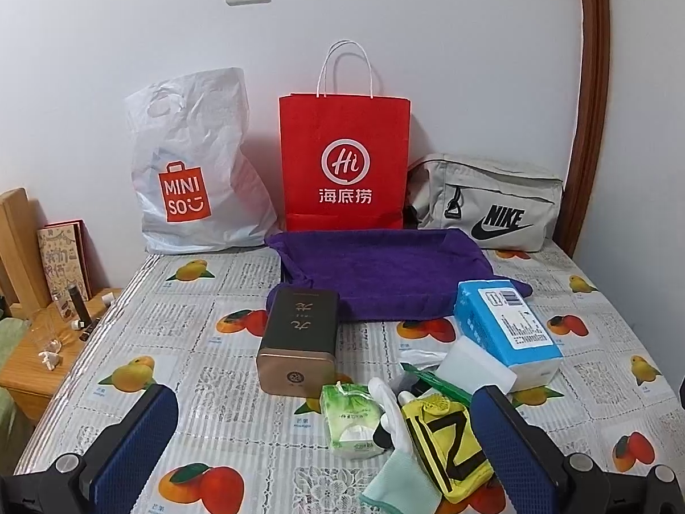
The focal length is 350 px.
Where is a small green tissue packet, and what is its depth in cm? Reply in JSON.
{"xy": [351, 415], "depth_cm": 32.0}
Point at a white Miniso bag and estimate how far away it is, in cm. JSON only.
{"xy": [202, 199], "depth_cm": 53.7}
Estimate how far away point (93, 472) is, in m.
0.060
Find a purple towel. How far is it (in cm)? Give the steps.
Location: (386, 273)
Endpoints: (283, 277), (493, 273)
Apparent size = sqrt((493 - 283)**2 + (277 - 273)**2) = 210 px
Real size ~ 34.0 cm
Depth = focal length * real size / apparent size = 350 * 34.0 / 210 = 56.7 cm
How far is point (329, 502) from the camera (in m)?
0.269
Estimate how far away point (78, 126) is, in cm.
61.0
